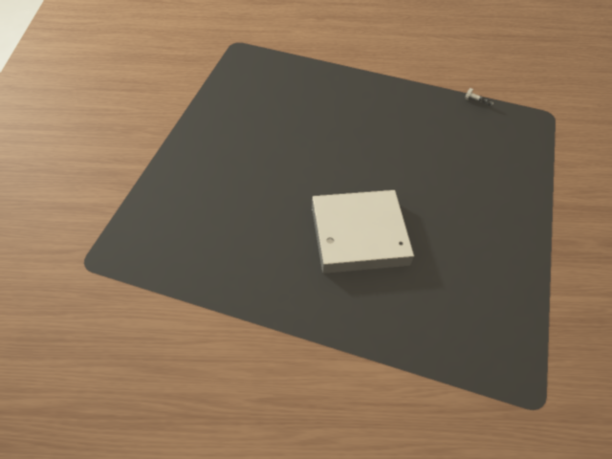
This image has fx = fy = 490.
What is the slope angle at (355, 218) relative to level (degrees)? 0
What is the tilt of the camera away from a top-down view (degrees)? 35
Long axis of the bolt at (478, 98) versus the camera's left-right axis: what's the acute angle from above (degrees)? 35
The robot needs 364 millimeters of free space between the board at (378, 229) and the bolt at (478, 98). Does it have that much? No.
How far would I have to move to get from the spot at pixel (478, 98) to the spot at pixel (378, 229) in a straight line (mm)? 253
